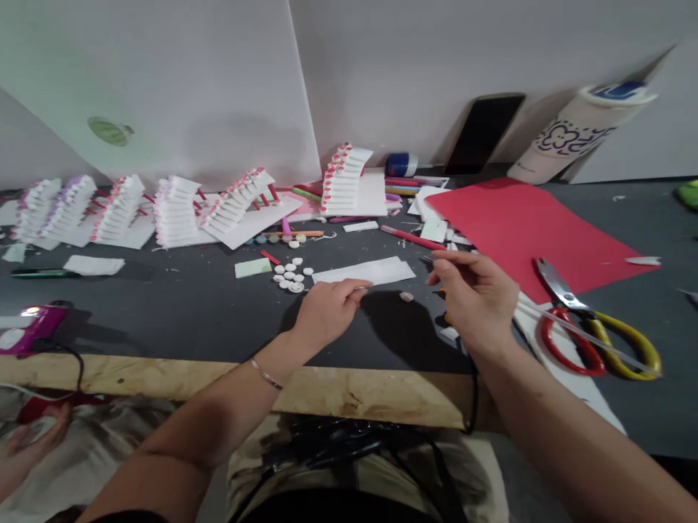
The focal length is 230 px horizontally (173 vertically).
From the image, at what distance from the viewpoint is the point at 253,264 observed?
1.292 ft

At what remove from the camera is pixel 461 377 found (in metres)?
0.312

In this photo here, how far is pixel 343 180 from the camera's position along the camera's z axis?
0.452 meters

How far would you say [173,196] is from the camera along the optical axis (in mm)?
418

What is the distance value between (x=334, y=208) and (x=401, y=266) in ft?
0.639

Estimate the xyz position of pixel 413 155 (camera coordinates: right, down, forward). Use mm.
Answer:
(130, -292, 511)

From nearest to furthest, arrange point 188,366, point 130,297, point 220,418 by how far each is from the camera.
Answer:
point 220,418
point 188,366
point 130,297

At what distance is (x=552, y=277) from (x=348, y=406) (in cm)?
37.9

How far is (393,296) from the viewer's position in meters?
0.371

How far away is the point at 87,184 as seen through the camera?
42.6cm

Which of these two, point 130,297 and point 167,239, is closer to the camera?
point 130,297

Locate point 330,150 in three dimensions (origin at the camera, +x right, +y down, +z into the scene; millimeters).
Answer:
(-41, -312, 492)

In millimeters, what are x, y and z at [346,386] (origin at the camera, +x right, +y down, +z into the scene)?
(-4, 217, 296)

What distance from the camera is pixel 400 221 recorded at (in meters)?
0.468

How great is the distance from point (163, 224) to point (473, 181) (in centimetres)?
66.2

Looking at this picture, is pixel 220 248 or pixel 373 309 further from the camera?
pixel 220 248

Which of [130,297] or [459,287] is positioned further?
[130,297]

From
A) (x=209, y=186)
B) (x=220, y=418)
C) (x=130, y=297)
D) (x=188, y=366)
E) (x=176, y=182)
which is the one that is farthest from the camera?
(x=209, y=186)

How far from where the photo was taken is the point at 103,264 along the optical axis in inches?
14.07

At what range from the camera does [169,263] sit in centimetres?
39.9

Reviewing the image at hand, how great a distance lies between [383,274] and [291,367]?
8.85 inches

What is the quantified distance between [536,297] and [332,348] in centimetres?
31.1

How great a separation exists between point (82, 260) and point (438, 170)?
747 millimetres
